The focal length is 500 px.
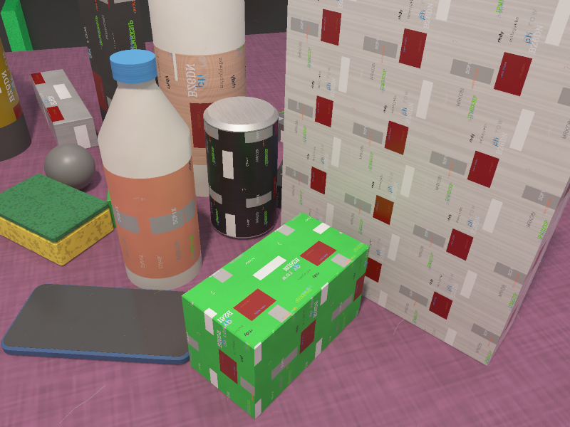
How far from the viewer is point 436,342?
38.9cm

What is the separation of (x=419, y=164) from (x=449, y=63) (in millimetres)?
69

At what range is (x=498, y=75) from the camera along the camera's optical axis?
0.273 metres

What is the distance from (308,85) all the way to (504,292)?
19.8 cm

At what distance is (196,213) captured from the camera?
416mm

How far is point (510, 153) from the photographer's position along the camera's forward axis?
0.945 feet

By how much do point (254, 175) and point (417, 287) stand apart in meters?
0.168

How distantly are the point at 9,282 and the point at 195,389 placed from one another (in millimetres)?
202

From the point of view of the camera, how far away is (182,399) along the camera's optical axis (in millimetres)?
343

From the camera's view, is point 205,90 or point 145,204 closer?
point 145,204

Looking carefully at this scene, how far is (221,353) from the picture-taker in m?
0.320

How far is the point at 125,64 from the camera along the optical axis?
326 mm

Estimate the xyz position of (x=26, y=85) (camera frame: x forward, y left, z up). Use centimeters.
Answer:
(76.9, 40.0, 19.9)

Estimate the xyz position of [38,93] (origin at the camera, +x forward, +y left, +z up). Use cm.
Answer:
(66.2, 32.8, 16.0)

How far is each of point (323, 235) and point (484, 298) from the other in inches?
4.76

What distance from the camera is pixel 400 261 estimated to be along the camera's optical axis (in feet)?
1.251

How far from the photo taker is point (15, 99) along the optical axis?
0.581m

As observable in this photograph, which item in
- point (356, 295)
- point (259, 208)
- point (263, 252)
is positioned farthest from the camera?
point (259, 208)

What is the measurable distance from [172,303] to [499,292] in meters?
0.246

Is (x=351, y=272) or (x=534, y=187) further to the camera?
(x=351, y=272)

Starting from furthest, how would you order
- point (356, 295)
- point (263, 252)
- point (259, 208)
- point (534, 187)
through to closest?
point (259, 208), point (356, 295), point (263, 252), point (534, 187)

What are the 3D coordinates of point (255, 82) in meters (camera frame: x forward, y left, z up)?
(0.805, 0.048, 0.213)

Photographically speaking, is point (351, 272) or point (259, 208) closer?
point (351, 272)
